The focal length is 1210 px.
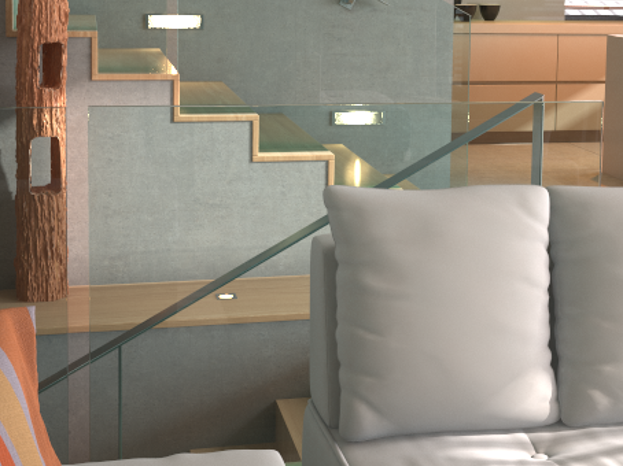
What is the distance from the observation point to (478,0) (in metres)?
9.30

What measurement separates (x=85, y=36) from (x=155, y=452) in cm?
223

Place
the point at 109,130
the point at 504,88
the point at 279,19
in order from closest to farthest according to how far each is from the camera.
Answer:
the point at 109,130
the point at 279,19
the point at 504,88

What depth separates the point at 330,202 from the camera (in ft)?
8.09

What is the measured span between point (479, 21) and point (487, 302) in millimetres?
6918

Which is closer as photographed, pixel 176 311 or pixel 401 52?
pixel 176 311

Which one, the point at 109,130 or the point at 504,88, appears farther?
the point at 504,88

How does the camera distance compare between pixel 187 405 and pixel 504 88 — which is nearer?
pixel 187 405

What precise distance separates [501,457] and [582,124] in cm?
112

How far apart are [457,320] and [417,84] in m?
2.95

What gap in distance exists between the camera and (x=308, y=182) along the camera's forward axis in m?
3.08

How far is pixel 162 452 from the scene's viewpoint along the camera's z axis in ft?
10.4

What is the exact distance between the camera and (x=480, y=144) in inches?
123

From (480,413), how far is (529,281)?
28cm

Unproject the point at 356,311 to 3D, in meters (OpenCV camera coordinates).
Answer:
(0.09, 0.15, 2.43)

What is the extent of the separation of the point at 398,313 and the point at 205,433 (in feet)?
3.08

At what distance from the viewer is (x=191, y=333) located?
311 centimetres

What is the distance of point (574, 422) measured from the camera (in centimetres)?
253

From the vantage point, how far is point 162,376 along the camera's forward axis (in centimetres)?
312

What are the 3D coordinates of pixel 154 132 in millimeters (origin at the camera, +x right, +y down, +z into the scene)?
(-379, -246, 2980)

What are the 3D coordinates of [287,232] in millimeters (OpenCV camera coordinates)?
(-59, -4, 3093)

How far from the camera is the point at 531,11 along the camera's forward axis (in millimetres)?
9401

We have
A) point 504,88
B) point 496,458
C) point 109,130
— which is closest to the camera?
point 496,458
